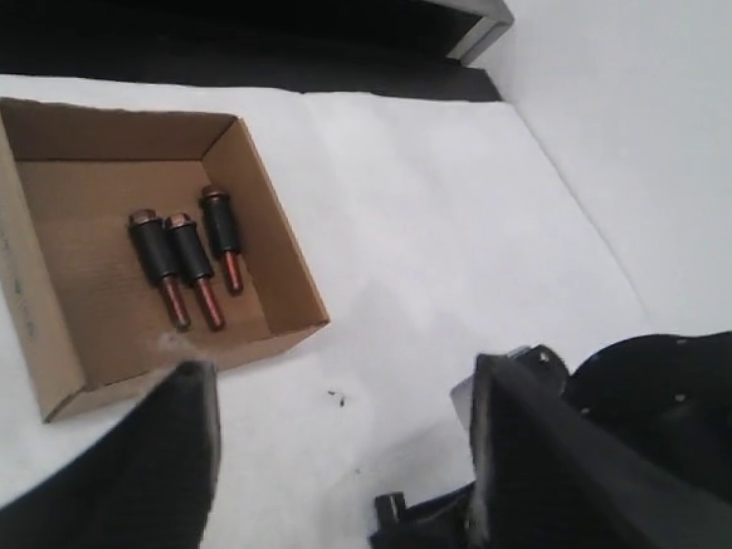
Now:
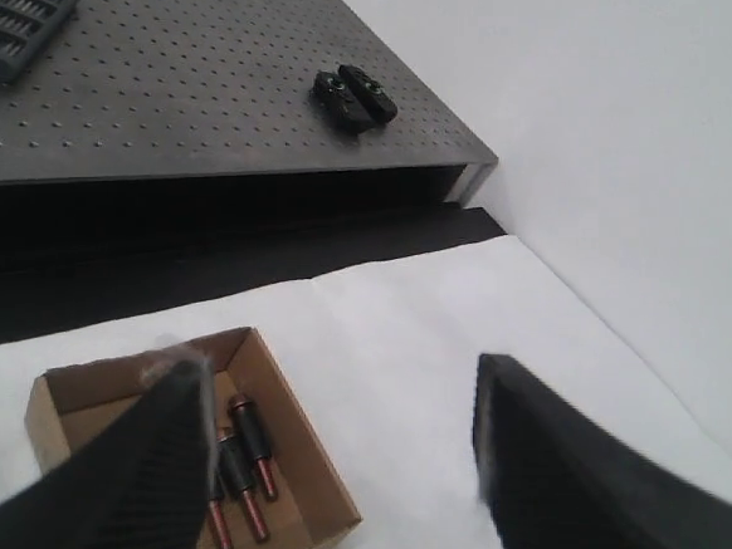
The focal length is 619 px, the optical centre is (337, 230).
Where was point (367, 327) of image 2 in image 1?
[353, 156]
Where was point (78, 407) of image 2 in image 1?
[38, 158]
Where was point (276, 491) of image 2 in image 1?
[241, 285]
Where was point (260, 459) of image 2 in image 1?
[229, 251]
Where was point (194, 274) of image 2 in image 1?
[176, 55]
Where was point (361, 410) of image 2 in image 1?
[336, 232]
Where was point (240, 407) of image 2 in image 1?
[214, 197]
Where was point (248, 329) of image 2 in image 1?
[233, 119]
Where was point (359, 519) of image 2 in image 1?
[327, 321]
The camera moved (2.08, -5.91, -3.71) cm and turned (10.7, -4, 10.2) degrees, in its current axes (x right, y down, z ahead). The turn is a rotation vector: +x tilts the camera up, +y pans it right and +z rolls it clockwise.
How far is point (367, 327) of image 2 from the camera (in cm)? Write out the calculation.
Same point in image 1: (353, 156)
Lens distortion: small
With the camera's turn undone = (353, 156) rotated by (-10.7, 4, -10.2) degrees = (393, 266)
Disparity in y = 266 - 327 = -61 px
Pixels from centre = 266 - 230 = 36 px
Depth = (focal length * move down - pixels from centre * move ahead) / disparity = (619 * (-5.91) - 36 * (-3.71)) / (-61) = (-3658.29 - (-133.56)) / (-61) = -3524.73 / (-61) = 57.8 cm
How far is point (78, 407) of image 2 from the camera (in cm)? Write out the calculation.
Same point in image 1: (38, 158)
Lens distortion: small
With the camera's turn undone = (38, 158) rotated by (-10.7, 4, -10.2) degrees = (91, 323)
Disparity in y = 323 - 407 = -84 px
Pixels from centre = 323 - 230 = 93 px
Depth = (focal length * move down - pixels from centre * move ahead) / disparity = (619 * (-5.91) - 93 * (-3.71)) / (-84) = (-3658.29 - (-345.03)) / (-84) = -3313.26 / (-84) = 39.4 cm
